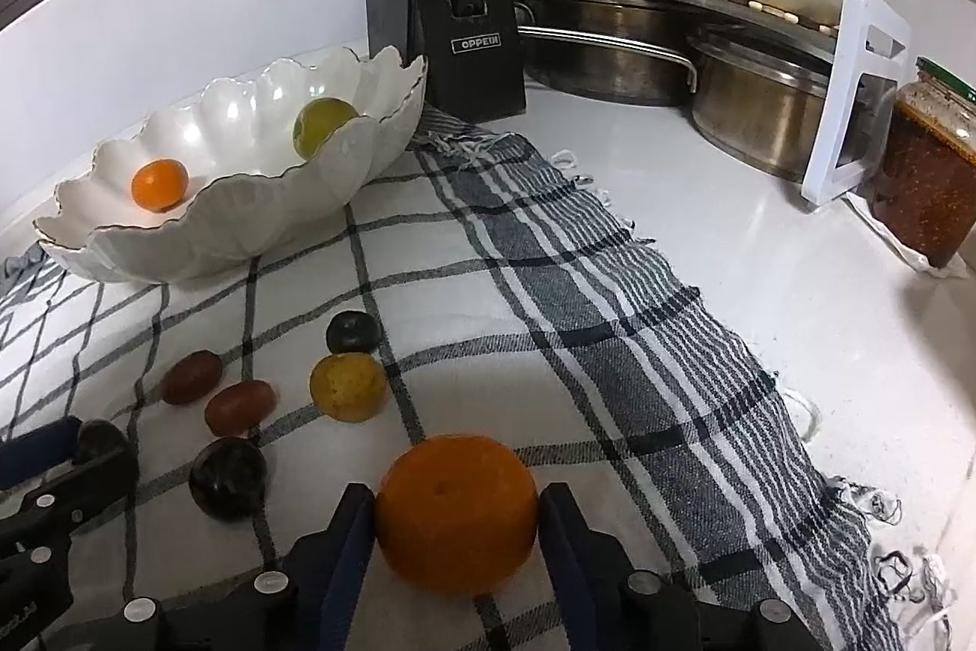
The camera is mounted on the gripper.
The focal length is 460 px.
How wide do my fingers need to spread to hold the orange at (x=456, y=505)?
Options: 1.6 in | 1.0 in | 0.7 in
1.6 in
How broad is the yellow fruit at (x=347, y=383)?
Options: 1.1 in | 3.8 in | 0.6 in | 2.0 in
1.1 in
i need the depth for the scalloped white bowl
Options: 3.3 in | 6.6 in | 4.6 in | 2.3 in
6.6 in
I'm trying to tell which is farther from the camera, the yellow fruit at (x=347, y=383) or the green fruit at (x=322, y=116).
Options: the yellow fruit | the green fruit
the green fruit
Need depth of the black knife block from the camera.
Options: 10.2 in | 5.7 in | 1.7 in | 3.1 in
10.2 in
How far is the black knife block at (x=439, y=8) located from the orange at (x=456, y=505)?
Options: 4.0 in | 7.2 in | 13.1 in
13.1 in
